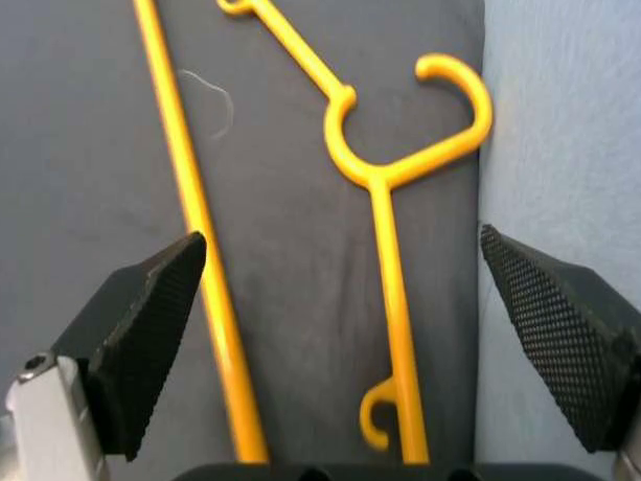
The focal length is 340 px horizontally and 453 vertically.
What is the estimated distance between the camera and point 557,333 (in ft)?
0.273

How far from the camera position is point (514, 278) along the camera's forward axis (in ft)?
0.332

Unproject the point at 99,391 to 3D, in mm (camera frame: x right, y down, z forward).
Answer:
(-45, 23, 67)

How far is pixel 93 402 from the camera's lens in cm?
6.8

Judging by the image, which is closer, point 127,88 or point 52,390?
point 52,390

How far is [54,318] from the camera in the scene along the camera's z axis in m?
0.172

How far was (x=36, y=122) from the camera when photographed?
19.8 cm

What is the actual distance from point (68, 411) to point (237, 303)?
12.0cm

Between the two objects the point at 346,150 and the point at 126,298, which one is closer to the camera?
the point at 126,298

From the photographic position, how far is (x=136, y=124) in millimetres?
202

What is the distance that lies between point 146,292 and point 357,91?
170mm

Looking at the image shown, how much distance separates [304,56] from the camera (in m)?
0.213

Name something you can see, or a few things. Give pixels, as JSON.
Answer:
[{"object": "hanger", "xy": [386, 181]}]

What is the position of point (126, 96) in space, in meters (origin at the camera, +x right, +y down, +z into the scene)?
(-0.120, -0.066, 0.206)

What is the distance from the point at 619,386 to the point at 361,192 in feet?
0.471

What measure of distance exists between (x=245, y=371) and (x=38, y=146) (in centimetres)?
15.9

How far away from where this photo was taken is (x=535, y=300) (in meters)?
0.091

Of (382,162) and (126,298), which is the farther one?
(382,162)
